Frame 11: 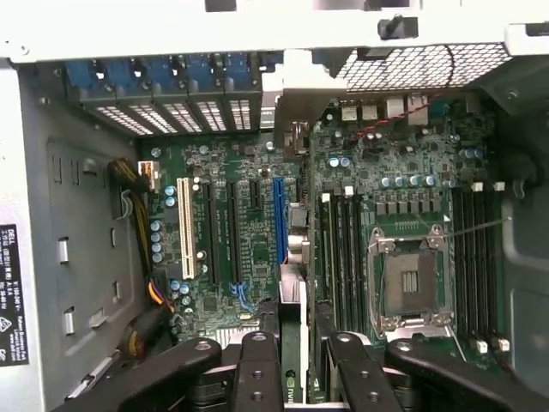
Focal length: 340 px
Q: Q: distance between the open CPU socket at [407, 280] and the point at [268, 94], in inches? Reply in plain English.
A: About 8in, straight-line.
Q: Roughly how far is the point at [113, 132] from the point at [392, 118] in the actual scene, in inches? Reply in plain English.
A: It comes to 9in.
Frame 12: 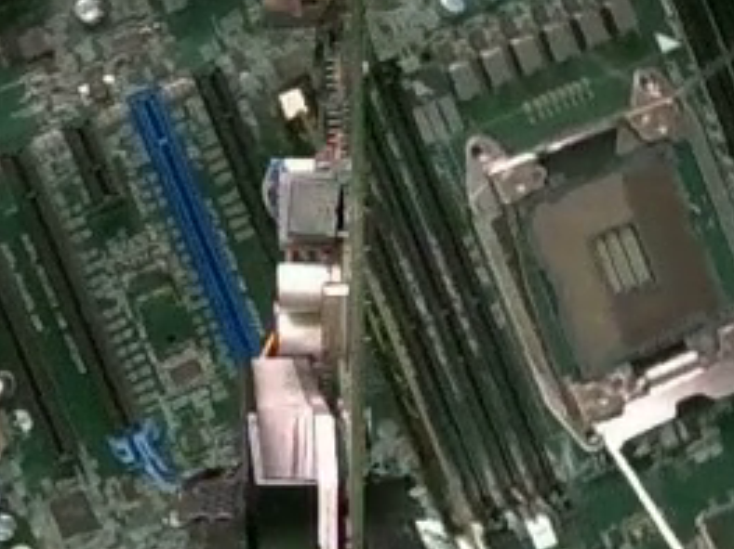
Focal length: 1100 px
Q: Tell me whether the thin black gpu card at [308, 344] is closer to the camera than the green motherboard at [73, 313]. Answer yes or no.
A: Yes.
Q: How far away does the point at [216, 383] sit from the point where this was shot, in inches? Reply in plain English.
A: Close to 13in.
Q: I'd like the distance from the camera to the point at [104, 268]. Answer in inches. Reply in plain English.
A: 13in from the camera.
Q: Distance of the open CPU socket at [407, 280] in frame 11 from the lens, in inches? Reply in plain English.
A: 12in or so.
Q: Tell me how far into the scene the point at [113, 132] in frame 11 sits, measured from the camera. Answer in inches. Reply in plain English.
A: About 10in.
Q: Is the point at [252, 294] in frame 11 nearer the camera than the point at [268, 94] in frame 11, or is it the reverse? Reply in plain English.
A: The nearer one is the point at [268, 94] in frame 11.
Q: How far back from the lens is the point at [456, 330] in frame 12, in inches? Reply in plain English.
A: It's 13in away.
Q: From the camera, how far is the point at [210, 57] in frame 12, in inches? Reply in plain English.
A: 13in or so.
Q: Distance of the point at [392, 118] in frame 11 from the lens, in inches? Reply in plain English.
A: 11in from the camera.
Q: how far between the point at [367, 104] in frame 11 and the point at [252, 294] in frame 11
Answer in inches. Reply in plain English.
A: Approximately 8in.
